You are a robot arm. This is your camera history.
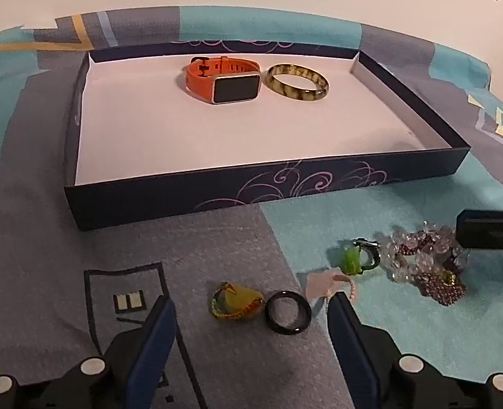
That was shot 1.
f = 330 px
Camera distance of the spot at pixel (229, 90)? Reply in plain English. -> Close to 254 millimeters.
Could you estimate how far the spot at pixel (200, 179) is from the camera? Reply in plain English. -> 164 millimeters from the camera.
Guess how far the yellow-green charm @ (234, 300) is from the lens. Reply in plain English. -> Its depth is about 142 millimeters.
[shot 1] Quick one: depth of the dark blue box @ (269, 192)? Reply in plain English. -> Its depth is about 190 millimeters.
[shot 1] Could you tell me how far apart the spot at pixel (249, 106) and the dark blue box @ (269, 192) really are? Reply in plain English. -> 107 millimeters
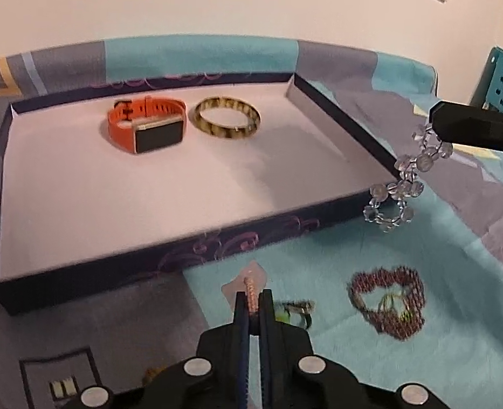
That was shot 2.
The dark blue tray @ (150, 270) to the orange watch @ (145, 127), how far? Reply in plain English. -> 114 millimeters or so.
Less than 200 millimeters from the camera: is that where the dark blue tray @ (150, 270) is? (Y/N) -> Y
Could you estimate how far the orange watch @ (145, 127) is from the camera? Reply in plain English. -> That's 230 millimeters.
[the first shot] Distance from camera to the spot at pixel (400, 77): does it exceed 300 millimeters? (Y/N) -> Y
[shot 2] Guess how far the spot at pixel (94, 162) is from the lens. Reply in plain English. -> Close to 228 millimeters.
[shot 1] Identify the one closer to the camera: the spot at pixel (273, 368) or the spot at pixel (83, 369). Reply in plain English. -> The spot at pixel (83, 369) sits closer.
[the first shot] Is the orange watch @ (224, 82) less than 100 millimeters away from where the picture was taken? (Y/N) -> N
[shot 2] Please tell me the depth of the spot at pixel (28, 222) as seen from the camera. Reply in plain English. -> Roughly 177 millimeters from the viewpoint.
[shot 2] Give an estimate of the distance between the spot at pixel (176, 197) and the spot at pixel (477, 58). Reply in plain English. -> Best guess: 866 millimeters.
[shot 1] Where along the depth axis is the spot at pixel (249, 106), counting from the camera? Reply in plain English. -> That's 266 millimeters.
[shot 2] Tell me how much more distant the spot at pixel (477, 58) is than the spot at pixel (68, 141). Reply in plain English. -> 421 millimeters.
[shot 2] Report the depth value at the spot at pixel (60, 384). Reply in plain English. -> Approximately 120 millimeters.
